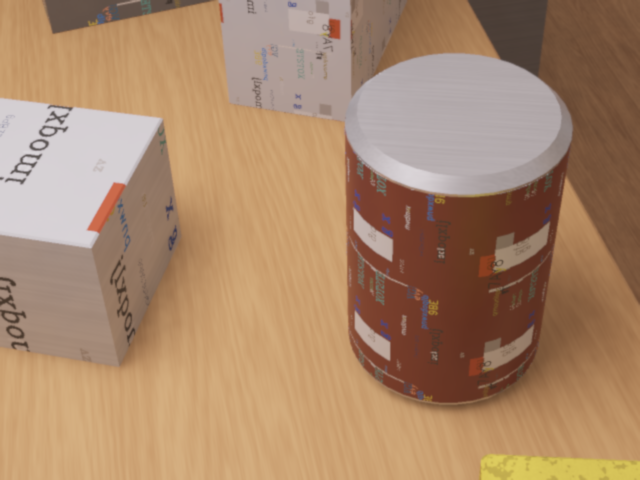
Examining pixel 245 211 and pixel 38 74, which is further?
pixel 38 74

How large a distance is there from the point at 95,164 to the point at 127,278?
0.147ft

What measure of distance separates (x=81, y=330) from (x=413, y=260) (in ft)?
0.447

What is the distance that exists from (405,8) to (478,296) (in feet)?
0.934

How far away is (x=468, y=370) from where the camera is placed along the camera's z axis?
1.287ft

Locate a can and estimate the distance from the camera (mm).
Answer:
(451, 223), 343 mm

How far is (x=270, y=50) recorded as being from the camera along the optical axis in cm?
52.0

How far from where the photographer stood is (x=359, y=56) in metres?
0.526

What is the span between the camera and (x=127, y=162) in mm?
415

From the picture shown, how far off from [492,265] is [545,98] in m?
0.058

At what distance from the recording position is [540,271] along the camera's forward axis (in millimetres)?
377

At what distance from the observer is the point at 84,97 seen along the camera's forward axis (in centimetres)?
55.8

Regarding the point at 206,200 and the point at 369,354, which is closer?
the point at 369,354

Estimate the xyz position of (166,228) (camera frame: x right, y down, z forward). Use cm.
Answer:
(-6.4, -0.5, 45.8)

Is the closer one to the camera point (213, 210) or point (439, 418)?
point (439, 418)

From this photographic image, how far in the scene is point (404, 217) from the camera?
1.143 ft

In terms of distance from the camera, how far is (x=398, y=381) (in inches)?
15.91

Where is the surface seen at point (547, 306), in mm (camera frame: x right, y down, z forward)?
(92, 27, 445)
